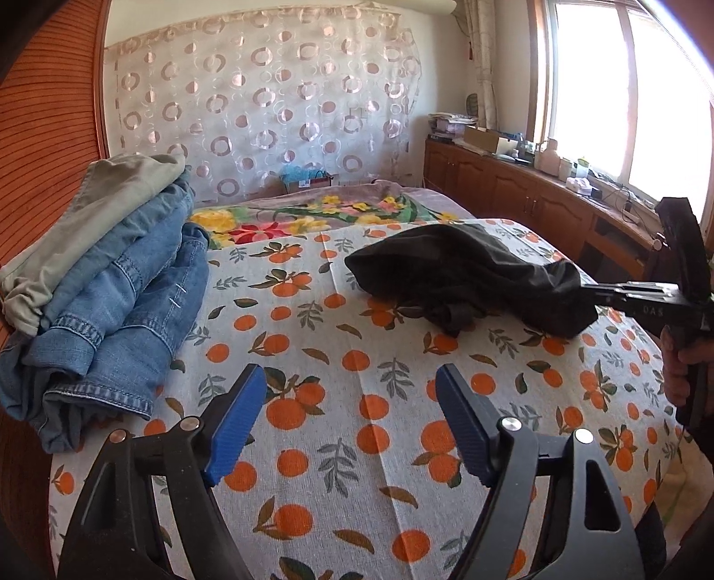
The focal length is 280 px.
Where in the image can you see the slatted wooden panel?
[45,156]

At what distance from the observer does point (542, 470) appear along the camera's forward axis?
5.5 centimetres

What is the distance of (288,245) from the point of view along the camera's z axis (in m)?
0.350

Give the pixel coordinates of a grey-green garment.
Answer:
(89, 210)

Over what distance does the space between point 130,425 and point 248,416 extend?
0.152 metres

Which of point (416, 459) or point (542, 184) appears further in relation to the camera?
point (542, 184)

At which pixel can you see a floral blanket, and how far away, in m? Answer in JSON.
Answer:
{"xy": [313, 214], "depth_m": 1.080}

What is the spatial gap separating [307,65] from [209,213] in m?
1.305

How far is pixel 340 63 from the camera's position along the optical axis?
4.600 ft

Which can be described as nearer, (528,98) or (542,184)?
(542,184)

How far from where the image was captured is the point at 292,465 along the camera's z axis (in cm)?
14.3

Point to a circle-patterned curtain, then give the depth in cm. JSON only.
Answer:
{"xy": [268, 111], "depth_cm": 149.9}

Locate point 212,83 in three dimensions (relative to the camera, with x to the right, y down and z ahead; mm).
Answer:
(-911, -1419, 1215)

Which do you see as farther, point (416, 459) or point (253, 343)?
point (253, 343)

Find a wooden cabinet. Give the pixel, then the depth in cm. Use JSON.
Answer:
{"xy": [513, 182], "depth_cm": 131.5}

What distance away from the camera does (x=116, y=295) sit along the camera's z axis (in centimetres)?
15.2

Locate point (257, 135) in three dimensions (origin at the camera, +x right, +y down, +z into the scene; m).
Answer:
(-0.644, -1.127, 1.577)

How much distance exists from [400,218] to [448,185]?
1.105m

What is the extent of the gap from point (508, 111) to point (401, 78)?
2.779ft

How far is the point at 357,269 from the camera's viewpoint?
274mm

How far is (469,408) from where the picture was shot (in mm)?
79

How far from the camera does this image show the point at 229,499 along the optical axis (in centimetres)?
12.0
